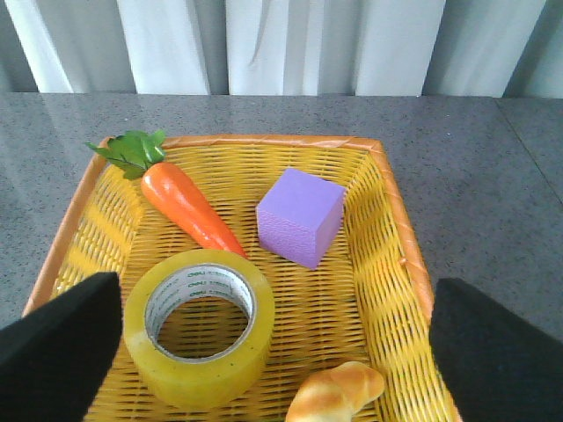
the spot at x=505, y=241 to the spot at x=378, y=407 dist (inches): 9.2
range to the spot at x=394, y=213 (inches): 15.1
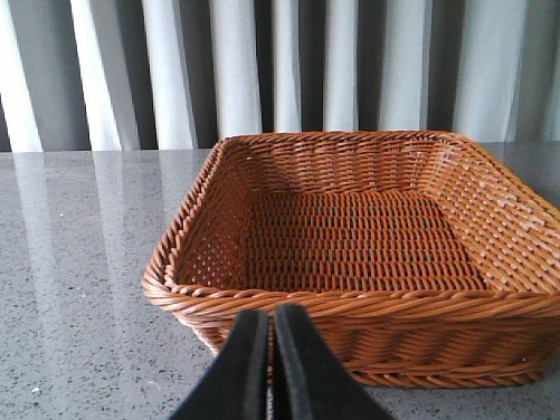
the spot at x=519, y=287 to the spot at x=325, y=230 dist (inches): 6.6
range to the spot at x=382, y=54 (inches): 29.2
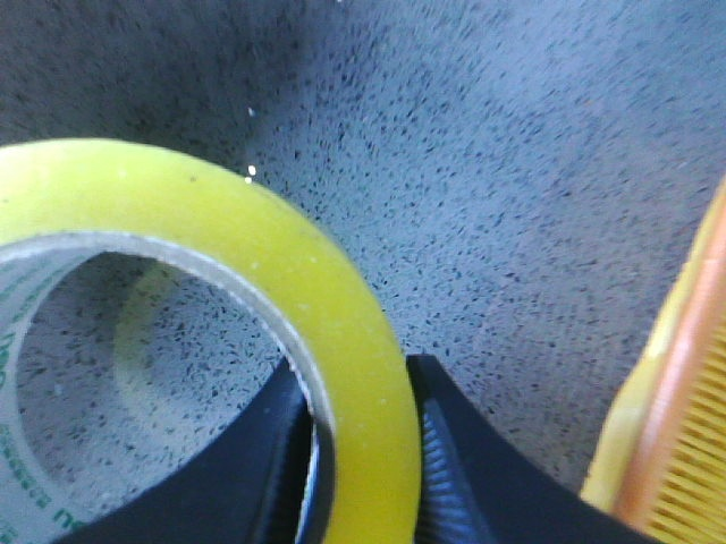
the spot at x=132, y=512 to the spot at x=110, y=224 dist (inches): 1.7
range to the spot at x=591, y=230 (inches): 9.4
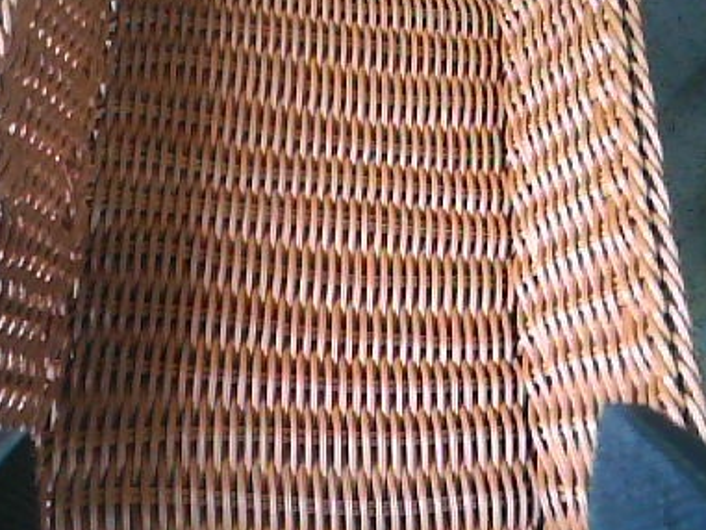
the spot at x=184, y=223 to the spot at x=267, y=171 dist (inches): 1.6
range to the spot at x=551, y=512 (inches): 12.5
